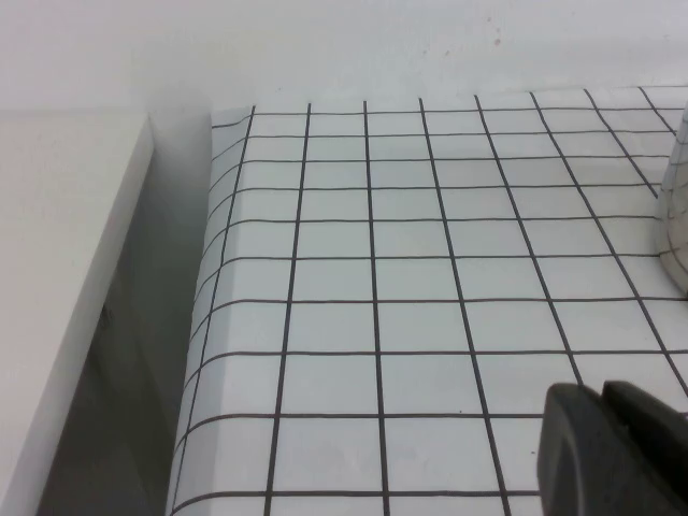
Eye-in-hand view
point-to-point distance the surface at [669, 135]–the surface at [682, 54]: 0.11 m
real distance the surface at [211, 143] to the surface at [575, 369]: 0.39 m
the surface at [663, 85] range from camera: 0.59 m
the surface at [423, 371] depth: 0.33 m
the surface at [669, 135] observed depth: 0.52 m
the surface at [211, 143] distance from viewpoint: 0.59 m
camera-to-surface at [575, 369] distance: 0.33 m
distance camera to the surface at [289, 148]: 0.52 m
